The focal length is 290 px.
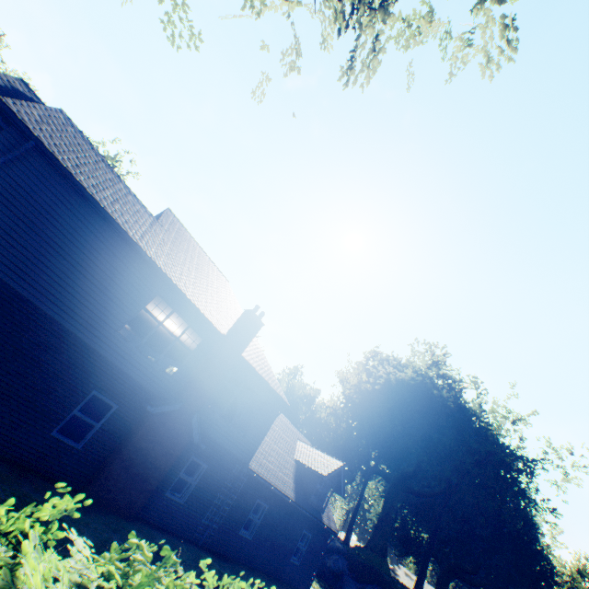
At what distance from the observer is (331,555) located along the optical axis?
27828 mm

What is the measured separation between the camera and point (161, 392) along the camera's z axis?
11.5 metres

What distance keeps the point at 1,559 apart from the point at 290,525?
18.6 m

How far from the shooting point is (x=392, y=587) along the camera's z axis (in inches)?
1025

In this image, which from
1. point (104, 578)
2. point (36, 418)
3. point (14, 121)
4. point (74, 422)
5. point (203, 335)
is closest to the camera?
point (104, 578)

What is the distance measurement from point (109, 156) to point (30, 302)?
26.3 metres

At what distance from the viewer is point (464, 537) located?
45.1 meters

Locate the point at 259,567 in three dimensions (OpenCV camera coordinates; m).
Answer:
(-1.81, 13.97, 15.08)

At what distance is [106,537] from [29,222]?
9277 millimetres

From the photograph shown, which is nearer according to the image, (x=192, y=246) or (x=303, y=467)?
(x=192, y=246)

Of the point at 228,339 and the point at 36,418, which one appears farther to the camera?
the point at 228,339

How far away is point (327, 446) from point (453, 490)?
25.1 meters

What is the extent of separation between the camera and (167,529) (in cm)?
1172

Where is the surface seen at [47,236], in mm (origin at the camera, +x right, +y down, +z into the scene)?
(-7512, -1777, 8953)

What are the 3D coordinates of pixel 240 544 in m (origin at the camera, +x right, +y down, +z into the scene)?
(-2.60, 12.08, 14.23)

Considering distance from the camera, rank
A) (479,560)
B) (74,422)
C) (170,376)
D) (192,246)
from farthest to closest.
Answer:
(479,560) → (192,246) → (170,376) → (74,422)

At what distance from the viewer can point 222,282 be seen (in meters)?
17.9

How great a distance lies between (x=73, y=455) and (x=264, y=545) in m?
11.3

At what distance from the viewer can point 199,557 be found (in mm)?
11250

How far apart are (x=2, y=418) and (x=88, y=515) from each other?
12.2 feet

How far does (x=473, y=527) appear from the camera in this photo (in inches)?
1628

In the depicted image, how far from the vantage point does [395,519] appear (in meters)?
49.4

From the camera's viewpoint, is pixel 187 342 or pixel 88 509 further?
pixel 187 342
